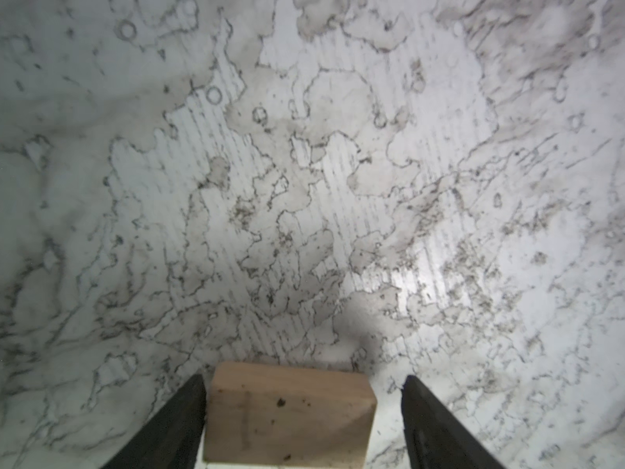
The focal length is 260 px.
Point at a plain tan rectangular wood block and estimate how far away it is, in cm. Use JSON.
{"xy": [284, 416], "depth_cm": 9.0}
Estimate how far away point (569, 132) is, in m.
0.102
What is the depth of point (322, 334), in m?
0.104
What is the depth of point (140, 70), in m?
0.084
